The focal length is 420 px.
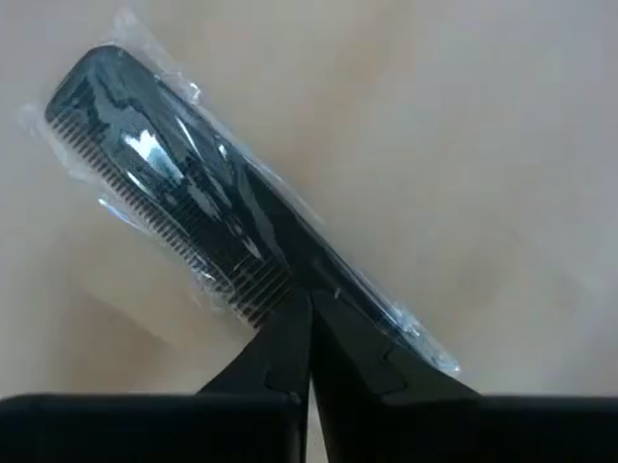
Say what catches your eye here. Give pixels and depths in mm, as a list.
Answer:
- wrapped dark comb (204, 199): 98 mm

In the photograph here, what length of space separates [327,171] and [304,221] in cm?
1.3

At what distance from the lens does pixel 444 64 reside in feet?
0.343

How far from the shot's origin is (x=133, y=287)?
98 mm

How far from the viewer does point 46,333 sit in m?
0.095

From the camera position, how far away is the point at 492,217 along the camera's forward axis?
4.36 inches

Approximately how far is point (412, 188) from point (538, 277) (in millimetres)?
42

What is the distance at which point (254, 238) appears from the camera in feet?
0.330

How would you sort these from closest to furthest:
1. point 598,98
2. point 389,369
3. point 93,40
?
point 389,369 < point 93,40 < point 598,98

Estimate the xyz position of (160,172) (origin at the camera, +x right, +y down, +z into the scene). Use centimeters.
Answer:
(-3.5, -1.4, 9.6)

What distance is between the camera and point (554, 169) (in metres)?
0.112

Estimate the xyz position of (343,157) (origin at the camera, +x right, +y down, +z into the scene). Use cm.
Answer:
(0.8, -1.8, 10.3)

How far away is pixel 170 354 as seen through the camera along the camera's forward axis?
101mm

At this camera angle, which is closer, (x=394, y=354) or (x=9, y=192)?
(x=394, y=354)

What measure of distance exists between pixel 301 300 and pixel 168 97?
2.23 inches

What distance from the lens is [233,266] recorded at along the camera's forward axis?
0.101 metres

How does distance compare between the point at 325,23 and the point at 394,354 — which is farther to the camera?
the point at 325,23

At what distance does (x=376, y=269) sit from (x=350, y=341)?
1.35 inches
